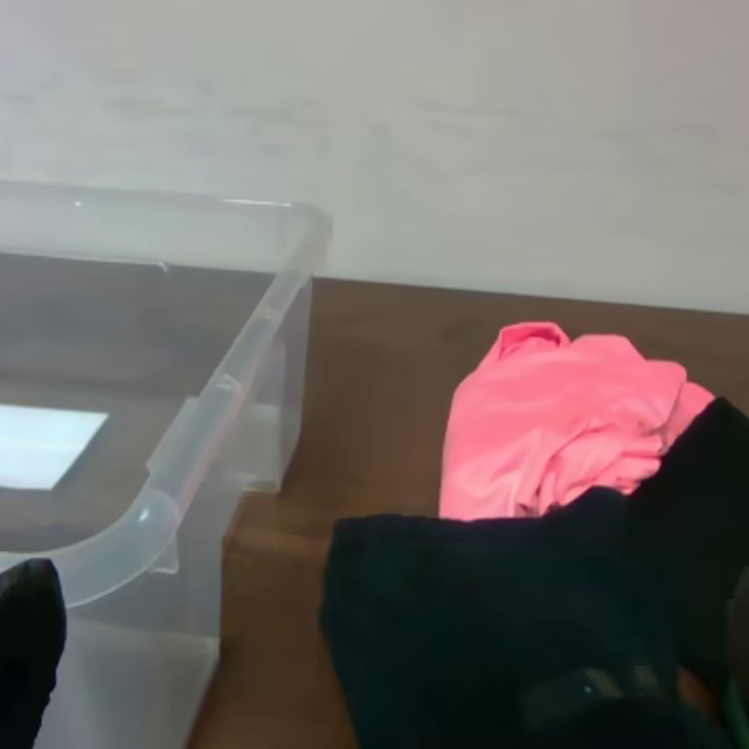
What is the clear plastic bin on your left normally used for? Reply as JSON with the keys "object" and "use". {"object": "clear plastic bin", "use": "storing or carrying things"}
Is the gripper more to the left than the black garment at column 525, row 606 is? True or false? true
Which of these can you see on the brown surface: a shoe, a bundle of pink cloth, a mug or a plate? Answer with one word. Cloth
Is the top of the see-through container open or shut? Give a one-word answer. Open
